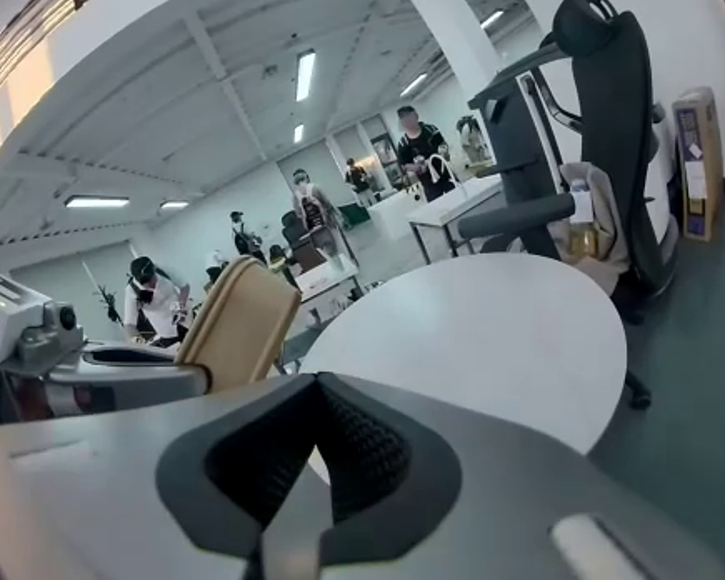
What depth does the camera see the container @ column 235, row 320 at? 0.17 metres
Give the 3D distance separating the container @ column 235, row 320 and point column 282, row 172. 5.15 metres
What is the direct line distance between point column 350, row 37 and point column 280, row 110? 1.70 metres
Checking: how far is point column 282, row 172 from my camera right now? 4.50 metres
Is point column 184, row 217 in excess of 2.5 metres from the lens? yes
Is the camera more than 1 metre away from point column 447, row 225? yes
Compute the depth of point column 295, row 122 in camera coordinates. 4.13 metres
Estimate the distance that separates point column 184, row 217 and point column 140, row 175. 1.48 metres
